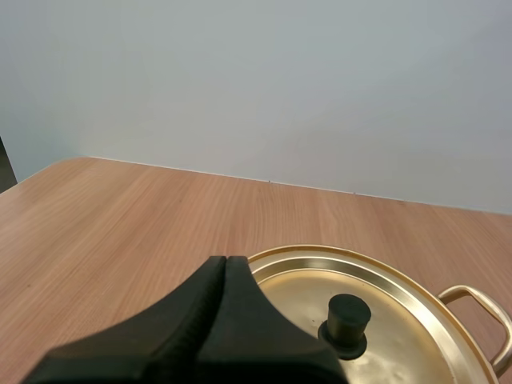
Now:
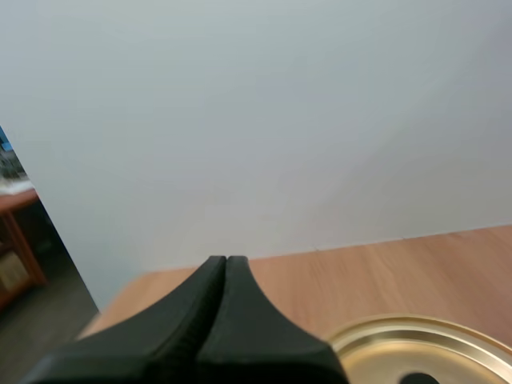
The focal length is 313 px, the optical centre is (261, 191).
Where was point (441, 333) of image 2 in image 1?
[375, 270]
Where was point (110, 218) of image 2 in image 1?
[50, 83]
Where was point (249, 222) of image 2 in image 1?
[209, 132]
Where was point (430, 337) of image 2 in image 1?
[363, 272]
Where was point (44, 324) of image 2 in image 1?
out of view
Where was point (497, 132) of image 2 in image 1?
[475, 115]
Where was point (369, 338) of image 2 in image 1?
[305, 261]
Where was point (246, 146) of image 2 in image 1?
[230, 47]
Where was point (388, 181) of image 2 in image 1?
[360, 132]
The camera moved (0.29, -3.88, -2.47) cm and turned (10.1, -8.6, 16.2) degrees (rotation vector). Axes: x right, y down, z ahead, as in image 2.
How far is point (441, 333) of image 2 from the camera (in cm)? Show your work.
Same point in image 1: (375, 270)
Lens distortion: small
Without the rotation = (375, 270) rotated by (-10.1, 8.6, -16.2) degrees = (469, 292)
Shift in y = 292 - 333 = -41 px
Pixels from centre = 292 - 191 = 101 px
Depth = (focal length * move down - pixels from centre * move ahead) / shift = (313 * (-3.88) - 101 * (-2.47)) / (-41) = (-1214.44 - (-249.47)) / (-41) = -964.97 / (-41) = 23.5 cm
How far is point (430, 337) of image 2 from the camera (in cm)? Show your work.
Same point in image 1: (363, 272)
Lens distortion: small
Without the rotation = (363, 272) rotated by (-10.1, 8.6, -16.2) degrees = (455, 298)
Shift in y = 298 - 337 = -39 px
Pixels from centre = 298 - 191 = 107 px
Depth = (focal length * move down - pixels from centre * move ahead) / shift = (313 * (-3.88) - 107 * (-2.47)) / (-39) = (-1214.44 - (-264.29)) / (-39) = -950.15 / (-39) = 24.4 cm
